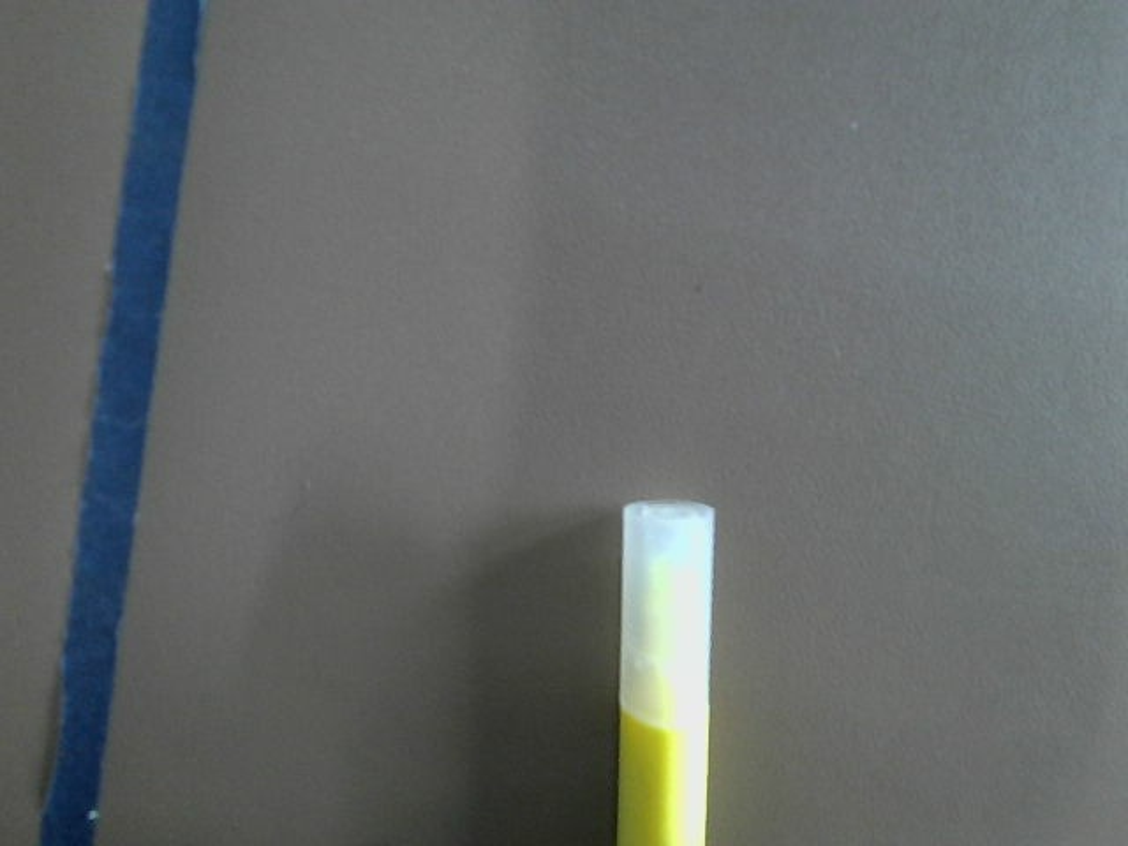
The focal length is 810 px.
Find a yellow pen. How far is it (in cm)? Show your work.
Position in the image: (667, 536)
Edge pixels: (620, 672), (706, 674)
Apparent span = sqrt((706 - 620)^2 + (674 - 672)^2) = 86 px
Actual span: about 1.5 cm
Distance from the camera = focal length * actual span / apparent span = 810 * 1.5 / 86 = 14.1 cm
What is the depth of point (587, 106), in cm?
14.0
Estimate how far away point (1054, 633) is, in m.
0.149
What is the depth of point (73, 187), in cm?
14.0
